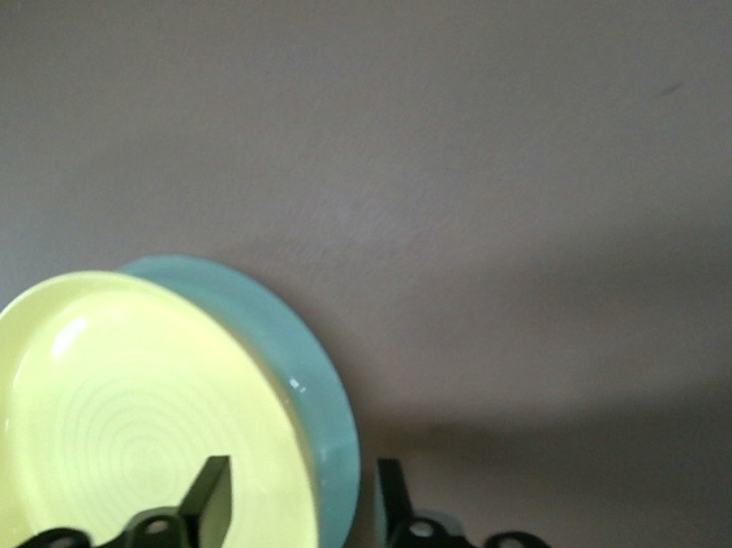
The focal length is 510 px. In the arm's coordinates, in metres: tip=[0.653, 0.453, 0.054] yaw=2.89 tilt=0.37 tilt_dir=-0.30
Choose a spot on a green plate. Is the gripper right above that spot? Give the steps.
Green plate: pixel (297, 367)
Going straight down, the gripper lands at: (358, 433)
Offset right in the picture ≈ -0.026 m
Offset up in the picture ≈ 0.027 m
Picture right, in the arm's axes = (cos(yaw), sin(yaw)) = (cos(2.89), sin(2.89)) = (-0.969, 0.249)
Picture up, in the arm's axes = (-sin(yaw), cos(yaw)) = (-0.249, -0.969)
Move = offset right × picture right + offset up × picture up = -0.026 × (-0.969, 0.249) + 0.027 × (-0.249, -0.969) = (0.018, -0.033) m
Goal = tip + move = (0.653, 0.453) + (0.018, -0.033) = (0.671, 0.420) m
Distance to move = √(0.018² + (-0.033)²) = 0.038 m
Lined up (within 0.02 m)? 0.038 ≥ 0.02, so no
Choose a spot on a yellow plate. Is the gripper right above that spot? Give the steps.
Yellow plate: pixel (115, 419)
Going straight down, the gripper lands at: (358, 433)
Offset right in the picture ≈ -0.121 m
Offset up in the picture ≈ -0.003 m
Picture right, in the arm's axes = (cos(yaw), sin(yaw)) = (cos(2.89), sin(2.89)) = (-0.969, 0.249)
Picture up, in the arm's axes = (-sin(yaw), cos(yaw)) = (-0.249, -0.969)
Move = offset right × picture right + offset up × picture up = -0.121 × (-0.969, 0.249) + (-0.003) × (-0.249, -0.969) = (0.118, -0.027) m
Goal = tip + move = (0.653, 0.453) + (0.118, -0.027) = (0.771, 0.426) m
Distance to move = √(0.118² + (-0.027)²) = 0.121 m
Lined up (within 0.02 m)? 0.121 ≥ 0.02, so no
